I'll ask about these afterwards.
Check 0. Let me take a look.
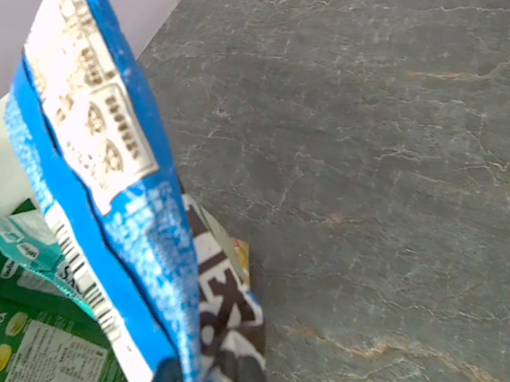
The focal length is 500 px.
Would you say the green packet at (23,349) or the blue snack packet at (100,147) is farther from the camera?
The green packet.
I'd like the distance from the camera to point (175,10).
765 millimeters.
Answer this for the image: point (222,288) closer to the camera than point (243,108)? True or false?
True.
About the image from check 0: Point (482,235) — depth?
455 millimeters.
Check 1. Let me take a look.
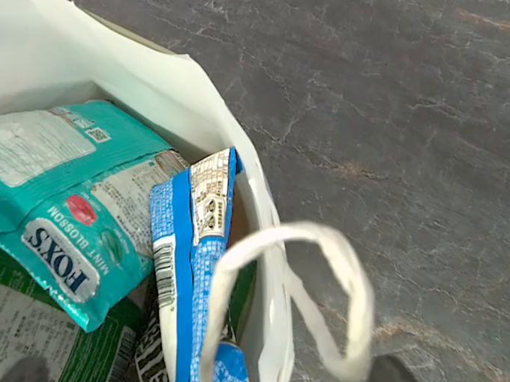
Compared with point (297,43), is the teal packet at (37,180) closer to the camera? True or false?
True.
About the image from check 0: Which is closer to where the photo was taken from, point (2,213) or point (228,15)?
Point (2,213).
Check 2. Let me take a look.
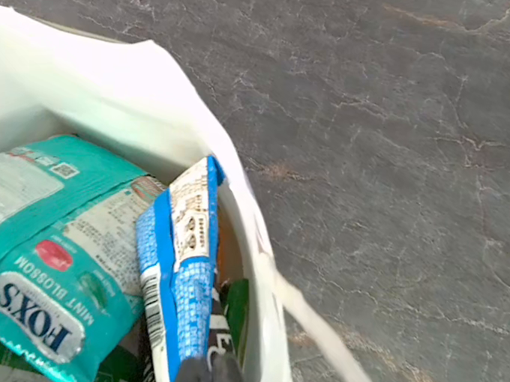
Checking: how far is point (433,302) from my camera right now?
380 millimeters.
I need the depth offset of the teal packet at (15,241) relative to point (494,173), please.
-226 millimeters.
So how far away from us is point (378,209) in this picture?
398 millimeters.
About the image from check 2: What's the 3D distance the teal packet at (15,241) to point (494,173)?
344 millimeters.
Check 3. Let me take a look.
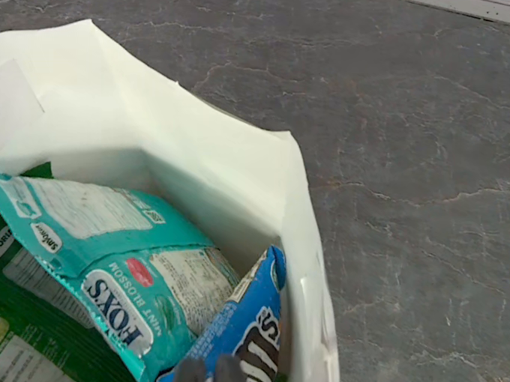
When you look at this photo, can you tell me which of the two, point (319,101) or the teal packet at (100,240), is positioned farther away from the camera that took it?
Point (319,101).
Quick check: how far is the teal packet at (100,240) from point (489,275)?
365 millimeters.
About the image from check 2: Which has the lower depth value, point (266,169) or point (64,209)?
Point (64,209).
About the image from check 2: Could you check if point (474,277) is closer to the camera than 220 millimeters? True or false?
False.
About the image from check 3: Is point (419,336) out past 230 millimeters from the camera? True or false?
True.
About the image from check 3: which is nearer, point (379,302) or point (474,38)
Point (379,302).
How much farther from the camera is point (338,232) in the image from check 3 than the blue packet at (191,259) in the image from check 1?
247 millimeters.
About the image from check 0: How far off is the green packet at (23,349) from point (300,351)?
232 millimeters.
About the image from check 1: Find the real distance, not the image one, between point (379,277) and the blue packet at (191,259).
220 millimeters.
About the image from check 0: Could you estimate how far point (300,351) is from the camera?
475 millimeters.
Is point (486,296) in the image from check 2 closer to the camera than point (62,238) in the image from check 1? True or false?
False.
